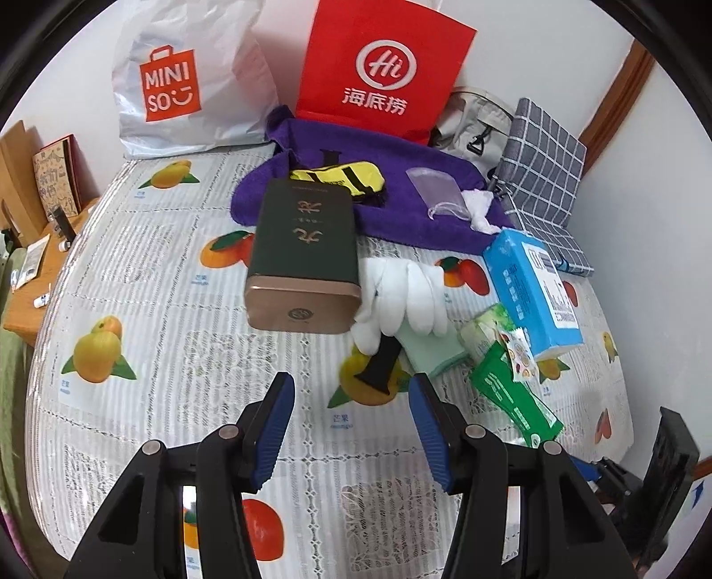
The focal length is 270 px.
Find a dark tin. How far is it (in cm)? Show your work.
Pixel: (305, 258)
Endpoints: (251, 253), (357, 259)
Size in the image = √((357 − 251)² + (259 − 253)²) = 106 px
Actual size ≈ 7.5 cm
Distance = focal length × actual size / size in the image = 270 × 7.5 / 106 = 19.1 cm
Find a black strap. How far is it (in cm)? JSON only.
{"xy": [378, 361], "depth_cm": 22.8}
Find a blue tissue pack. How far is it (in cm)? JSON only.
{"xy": [534, 285], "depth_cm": 25.1}
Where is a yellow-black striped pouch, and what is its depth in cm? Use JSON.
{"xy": [343, 176], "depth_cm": 30.8}
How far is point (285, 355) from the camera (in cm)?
21.1
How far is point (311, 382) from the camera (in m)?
0.205
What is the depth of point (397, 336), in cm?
23.1
